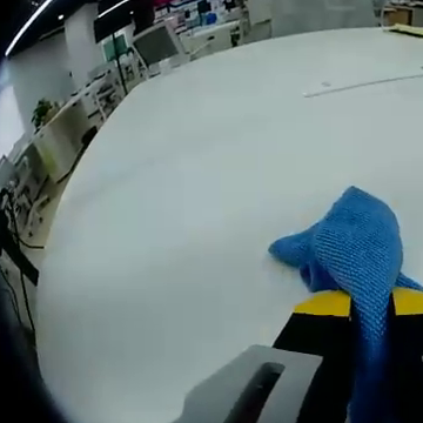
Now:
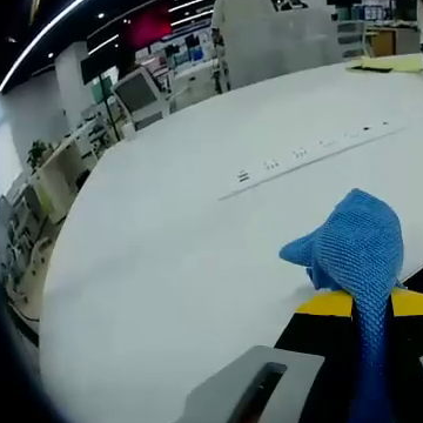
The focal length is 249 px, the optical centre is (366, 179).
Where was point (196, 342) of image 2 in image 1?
[310, 192]
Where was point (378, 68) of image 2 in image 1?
[414, 33]
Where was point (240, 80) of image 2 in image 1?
[279, 31]
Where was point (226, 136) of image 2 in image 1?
[287, 65]
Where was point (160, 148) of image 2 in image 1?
[209, 76]
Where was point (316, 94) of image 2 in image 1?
[364, 45]
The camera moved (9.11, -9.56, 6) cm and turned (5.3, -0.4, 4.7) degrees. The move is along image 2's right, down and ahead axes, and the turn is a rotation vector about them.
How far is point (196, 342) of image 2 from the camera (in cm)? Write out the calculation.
In image 1: (310, 192)
Lens distortion: too large to triangulate
Depth by eye ~ 12.7 cm
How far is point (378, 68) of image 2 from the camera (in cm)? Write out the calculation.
In image 1: (414, 33)
Lens distortion: too large to triangulate
Depth by eye ~ 74.6 cm
